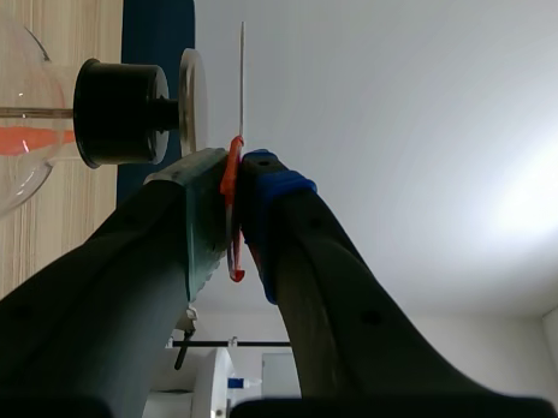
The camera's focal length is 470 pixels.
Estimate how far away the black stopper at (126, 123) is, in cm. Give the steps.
True size: about 3.6 cm
Endpoints: (126, 64), (126, 163)
Size in the image = 163 - 64 = 99 px
Distance = focal length * true size / size in the image = 470 * 3.6 / 99 = 17.1 cm
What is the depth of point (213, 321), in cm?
261.9
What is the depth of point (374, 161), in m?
1.607
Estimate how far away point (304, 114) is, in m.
1.444
